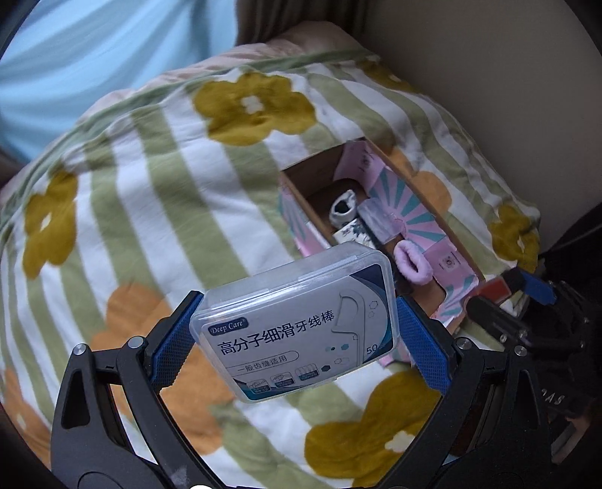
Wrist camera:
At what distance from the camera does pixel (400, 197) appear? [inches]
It's about 14.2 in away.
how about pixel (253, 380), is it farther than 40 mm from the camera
yes
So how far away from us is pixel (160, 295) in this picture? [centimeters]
Looks like 30.8 cm.
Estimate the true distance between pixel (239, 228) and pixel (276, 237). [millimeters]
Straight line: 63 mm.
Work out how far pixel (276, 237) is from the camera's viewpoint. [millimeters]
Looks like 373 mm.
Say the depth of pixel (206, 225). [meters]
Depth: 0.361 m.
